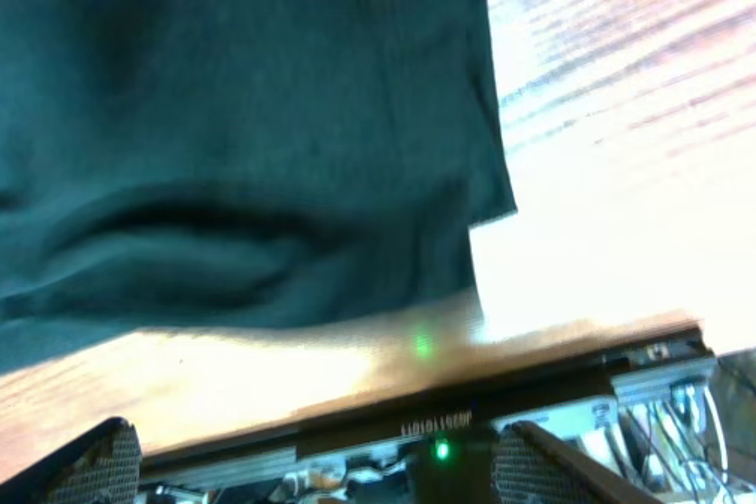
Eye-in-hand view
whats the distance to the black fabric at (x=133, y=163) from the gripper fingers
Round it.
3 in
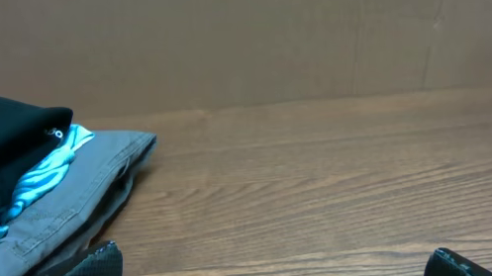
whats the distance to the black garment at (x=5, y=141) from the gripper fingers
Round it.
12 in
